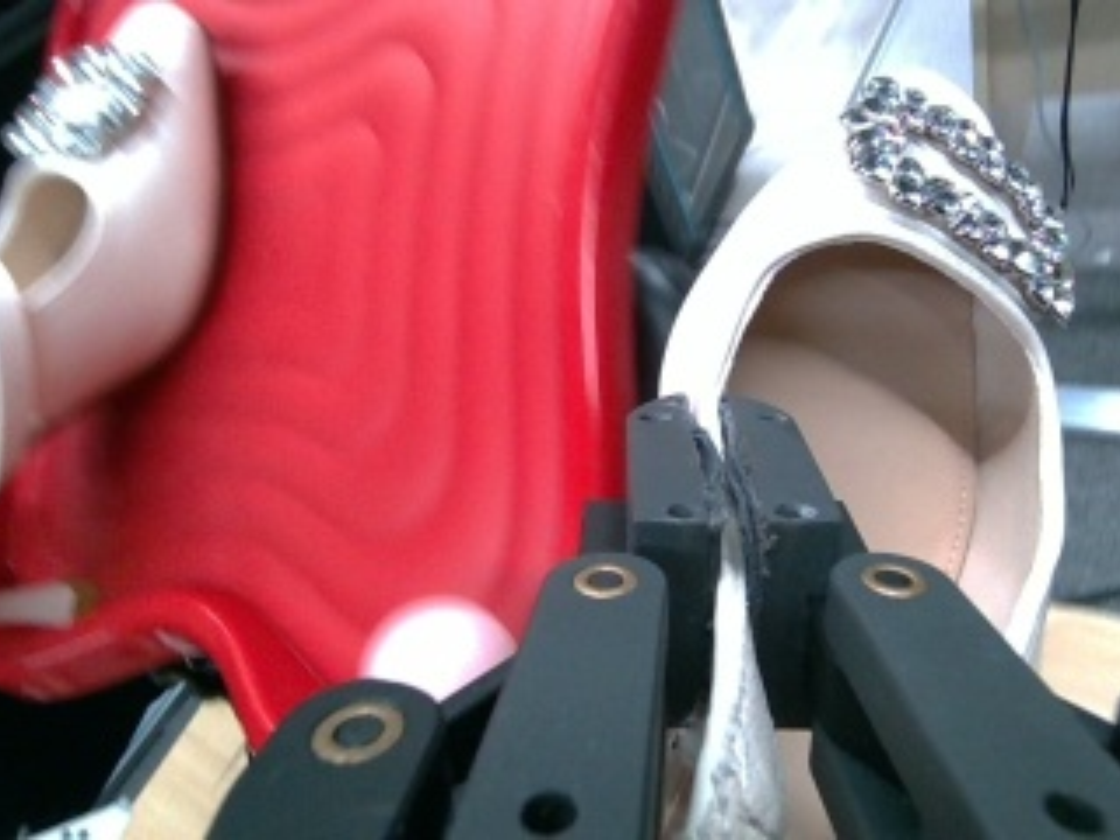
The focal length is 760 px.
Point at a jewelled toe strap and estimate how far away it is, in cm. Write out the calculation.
Pixel: (894, 120)
Edge pixels: (854, 98), (1069, 267)
Apparent size = sqrt((1069 - 854)**2 + (267 - 98)**2) = 273 px
Actual size ~ 5.4 cm
Distance = focal length * actual size / apparent size = 760 * 5.4 / 273 = 15.0 cm
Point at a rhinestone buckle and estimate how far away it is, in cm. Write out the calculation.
Pixel: (85, 106)
Edge pixels: (51, 151), (124, 53)
Apparent size = sqrt((124 - 51)**2 + (151 - 53)**2) = 122 px
Actual size ~ 3.8 cm
Distance = focal length * actual size / apparent size = 760 * 3.8 / 122 = 23.7 cm
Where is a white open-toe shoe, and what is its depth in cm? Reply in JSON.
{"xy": [47, 306], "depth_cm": 21.7}
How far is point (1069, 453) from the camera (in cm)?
122.0
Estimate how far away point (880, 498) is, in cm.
15.4
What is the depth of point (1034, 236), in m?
0.15
